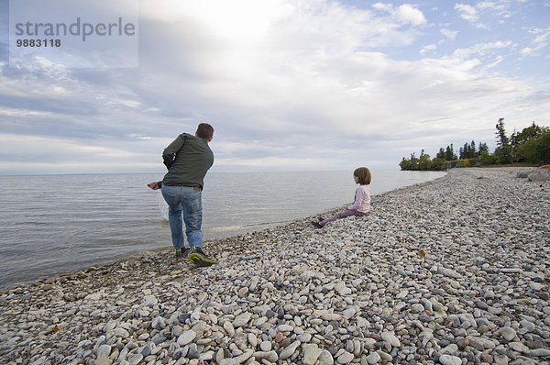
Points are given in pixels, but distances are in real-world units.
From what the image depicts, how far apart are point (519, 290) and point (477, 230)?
399 cm

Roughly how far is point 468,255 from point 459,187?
1952 centimetres

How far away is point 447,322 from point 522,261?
2967 millimetres

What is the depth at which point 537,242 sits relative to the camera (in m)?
5.95

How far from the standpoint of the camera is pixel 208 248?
9109mm

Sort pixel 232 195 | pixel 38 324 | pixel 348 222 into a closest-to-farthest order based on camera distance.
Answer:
pixel 38 324, pixel 348 222, pixel 232 195

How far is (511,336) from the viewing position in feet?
9.62

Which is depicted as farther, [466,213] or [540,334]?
[466,213]

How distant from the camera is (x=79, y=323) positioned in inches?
167

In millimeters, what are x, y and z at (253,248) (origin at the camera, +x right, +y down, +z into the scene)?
(-705, 2146, 8547)

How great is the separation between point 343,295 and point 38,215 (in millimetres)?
20620

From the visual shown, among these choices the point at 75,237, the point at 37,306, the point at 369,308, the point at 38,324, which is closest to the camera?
the point at 369,308

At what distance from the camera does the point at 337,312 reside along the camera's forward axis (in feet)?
12.3

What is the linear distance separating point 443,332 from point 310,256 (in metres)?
3.08

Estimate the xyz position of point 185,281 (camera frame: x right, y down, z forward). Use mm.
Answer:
(-1859, 2049, 5430)

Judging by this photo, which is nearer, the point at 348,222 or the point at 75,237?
the point at 348,222

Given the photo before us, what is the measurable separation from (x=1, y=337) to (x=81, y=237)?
8.10 m

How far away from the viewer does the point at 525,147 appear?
245 feet

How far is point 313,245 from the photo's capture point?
707cm

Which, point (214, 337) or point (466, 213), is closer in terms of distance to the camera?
point (214, 337)

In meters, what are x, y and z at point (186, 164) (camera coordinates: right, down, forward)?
(-2.08, -0.42, 6.15)

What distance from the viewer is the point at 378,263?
212 inches

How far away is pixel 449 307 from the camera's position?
3.69 metres
